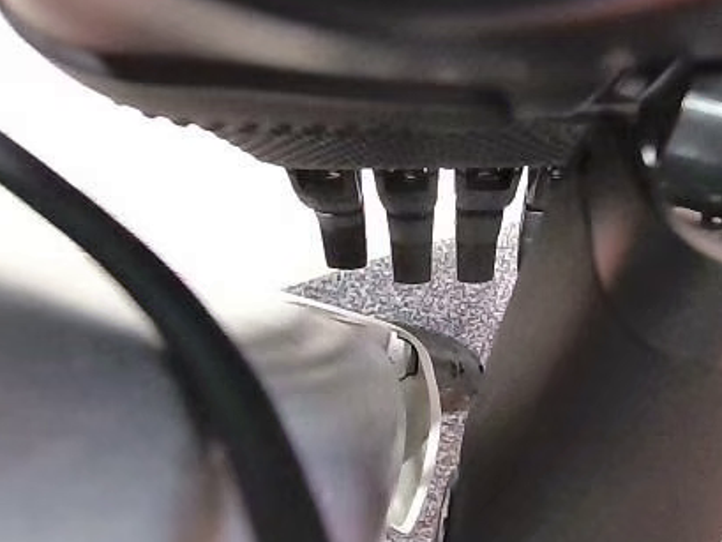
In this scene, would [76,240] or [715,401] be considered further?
[76,240]

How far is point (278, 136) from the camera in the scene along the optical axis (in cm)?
8.0

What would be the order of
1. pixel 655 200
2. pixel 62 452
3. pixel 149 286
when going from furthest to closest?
pixel 149 286 > pixel 62 452 > pixel 655 200

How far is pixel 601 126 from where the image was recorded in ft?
0.214

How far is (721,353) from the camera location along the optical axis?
57mm

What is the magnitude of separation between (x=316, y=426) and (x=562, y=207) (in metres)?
0.091

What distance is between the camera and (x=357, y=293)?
52.3cm

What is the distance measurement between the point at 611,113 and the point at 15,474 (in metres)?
0.087

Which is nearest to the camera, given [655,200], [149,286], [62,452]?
[655,200]

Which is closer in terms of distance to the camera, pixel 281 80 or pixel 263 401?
pixel 281 80

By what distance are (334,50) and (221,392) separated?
0.076m

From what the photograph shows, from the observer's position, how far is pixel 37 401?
0.085 metres

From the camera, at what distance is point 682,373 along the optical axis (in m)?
0.060

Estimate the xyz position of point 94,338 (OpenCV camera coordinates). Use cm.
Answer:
(-4.6, 1.2, 10.3)

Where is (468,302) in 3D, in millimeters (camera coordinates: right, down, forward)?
(106, 31, 514)

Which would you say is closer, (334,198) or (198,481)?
(198,481)

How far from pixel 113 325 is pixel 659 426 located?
97 millimetres

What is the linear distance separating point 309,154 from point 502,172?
1.97 inches

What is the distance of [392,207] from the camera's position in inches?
5.75

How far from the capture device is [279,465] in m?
0.109

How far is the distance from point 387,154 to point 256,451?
63 mm

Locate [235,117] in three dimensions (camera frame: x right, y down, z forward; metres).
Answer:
(-0.015, -0.019, 0.073)

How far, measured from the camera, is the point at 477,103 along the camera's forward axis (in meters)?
0.062
